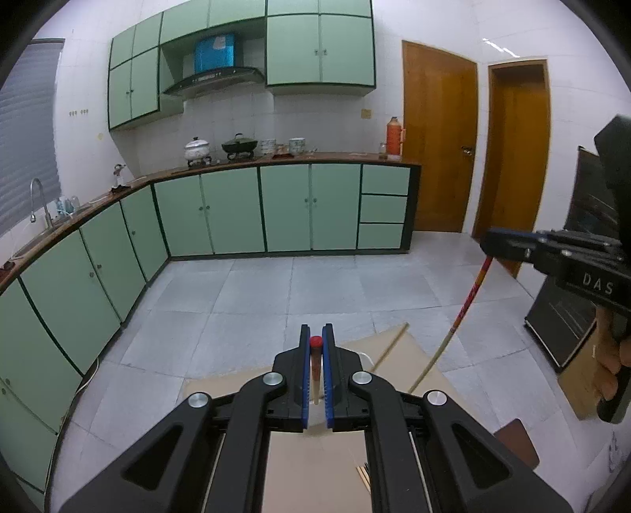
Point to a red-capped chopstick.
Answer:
(316,365)

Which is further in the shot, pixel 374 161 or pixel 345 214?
pixel 345 214

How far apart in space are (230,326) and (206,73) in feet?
5.921

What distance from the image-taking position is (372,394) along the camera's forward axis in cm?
6.9

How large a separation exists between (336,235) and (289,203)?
1.467 feet

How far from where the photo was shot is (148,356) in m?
1.064

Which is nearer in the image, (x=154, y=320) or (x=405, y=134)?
(x=154, y=320)

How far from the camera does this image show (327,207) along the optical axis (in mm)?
1768

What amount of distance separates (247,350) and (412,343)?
2.921 feet

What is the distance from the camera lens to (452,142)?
192.4 cm

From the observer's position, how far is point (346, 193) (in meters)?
1.706

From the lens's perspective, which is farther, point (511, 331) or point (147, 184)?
point (147, 184)

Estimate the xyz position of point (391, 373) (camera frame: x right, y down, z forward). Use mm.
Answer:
(173, 239, 500)

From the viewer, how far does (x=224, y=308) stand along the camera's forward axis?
1.450 meters

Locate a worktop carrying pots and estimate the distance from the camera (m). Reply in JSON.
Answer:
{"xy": [197, 149], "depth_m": 1.650}

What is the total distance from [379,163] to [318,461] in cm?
172.4

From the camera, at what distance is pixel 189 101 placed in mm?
1664

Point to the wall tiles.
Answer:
(502,42)

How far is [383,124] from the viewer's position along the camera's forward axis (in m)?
1.876

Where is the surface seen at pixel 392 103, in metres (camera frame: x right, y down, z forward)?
(0.709, -1.519, 1.760)
